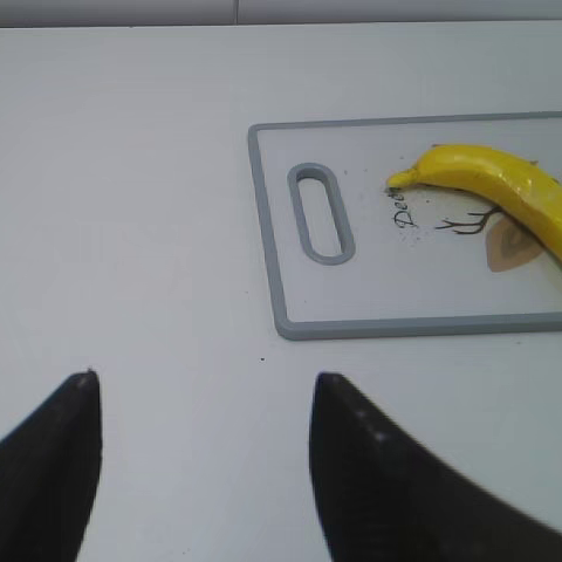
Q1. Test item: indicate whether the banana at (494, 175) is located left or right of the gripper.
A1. That's right.

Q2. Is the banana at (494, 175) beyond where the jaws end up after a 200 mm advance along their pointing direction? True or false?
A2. true

